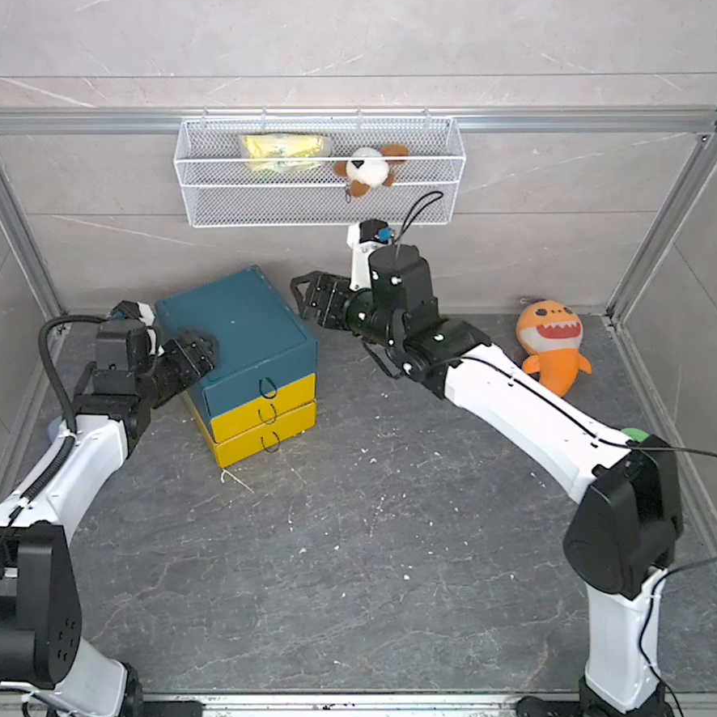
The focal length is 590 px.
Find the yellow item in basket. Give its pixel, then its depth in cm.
(263, 153), 85.5 cm
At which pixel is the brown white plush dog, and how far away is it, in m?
(366, 169), 0.872 m
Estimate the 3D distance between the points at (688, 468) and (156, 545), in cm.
93.4
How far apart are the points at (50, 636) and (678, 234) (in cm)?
117.9
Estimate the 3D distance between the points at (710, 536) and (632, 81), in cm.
74.2
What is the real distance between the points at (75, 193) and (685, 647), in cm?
119.8
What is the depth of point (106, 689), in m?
0.620
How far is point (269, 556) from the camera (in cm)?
90.5
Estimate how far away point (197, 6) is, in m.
0.817
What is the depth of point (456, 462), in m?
1.011
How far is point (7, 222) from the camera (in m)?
1.059
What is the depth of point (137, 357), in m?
0.708
